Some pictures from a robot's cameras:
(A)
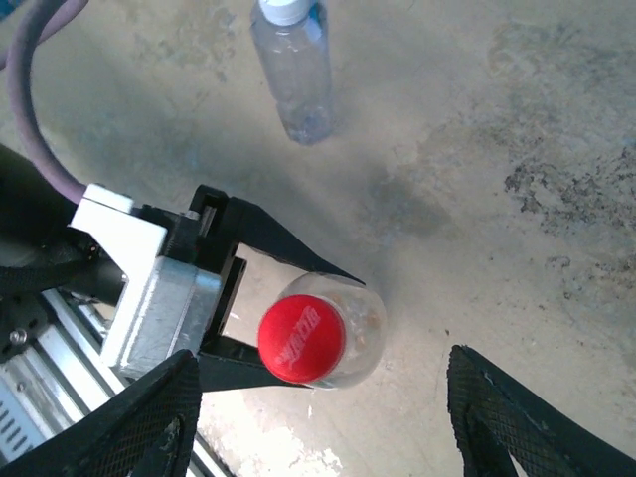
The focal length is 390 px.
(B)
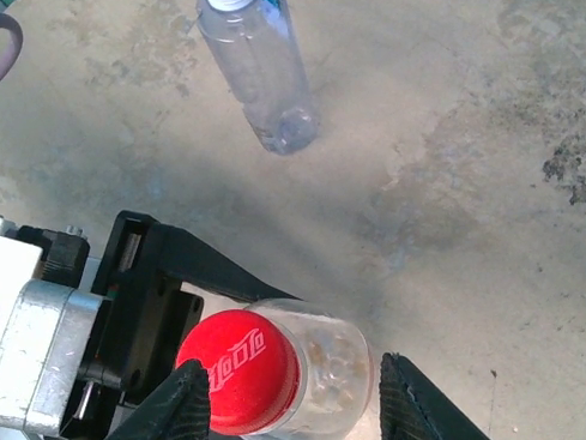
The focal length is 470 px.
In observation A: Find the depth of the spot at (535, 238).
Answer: 37.1 centimeters.
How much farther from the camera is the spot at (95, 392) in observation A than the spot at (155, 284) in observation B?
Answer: 17.9 centimeters.
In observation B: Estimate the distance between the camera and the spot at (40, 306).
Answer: 13.6 centimeters.
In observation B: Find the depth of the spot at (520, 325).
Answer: 33.1 centimeters.
